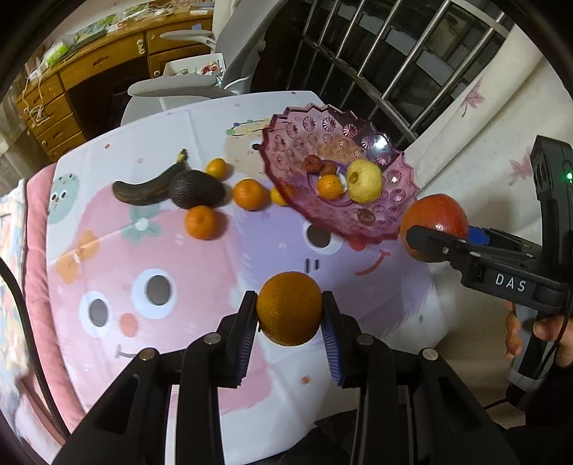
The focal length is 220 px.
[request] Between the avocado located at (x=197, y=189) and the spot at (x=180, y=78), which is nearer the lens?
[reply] the avocado located at (x=197, y=189)
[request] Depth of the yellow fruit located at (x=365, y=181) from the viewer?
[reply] 31.9 centimetres
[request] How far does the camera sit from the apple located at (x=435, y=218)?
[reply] 14.4 centimetres
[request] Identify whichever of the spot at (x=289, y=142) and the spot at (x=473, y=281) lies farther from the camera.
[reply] the spot at (x=289, y=142)
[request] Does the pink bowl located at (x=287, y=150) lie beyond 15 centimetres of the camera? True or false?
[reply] true
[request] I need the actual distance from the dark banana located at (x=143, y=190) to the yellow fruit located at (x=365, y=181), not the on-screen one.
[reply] 33.9 centimetres
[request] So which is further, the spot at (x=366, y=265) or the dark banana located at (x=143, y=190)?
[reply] the spot at (x=366, y=265)
